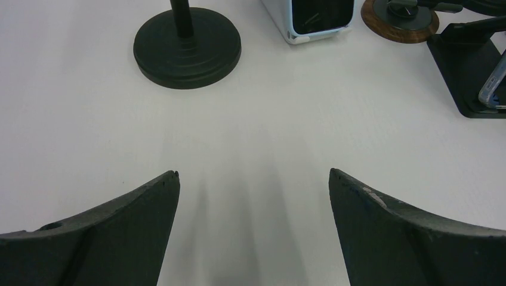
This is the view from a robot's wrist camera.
gripper nearer the phone stand located at (x=187, y=44) vs the small black folding stand located at (x=466, y=55)	The phone stand.
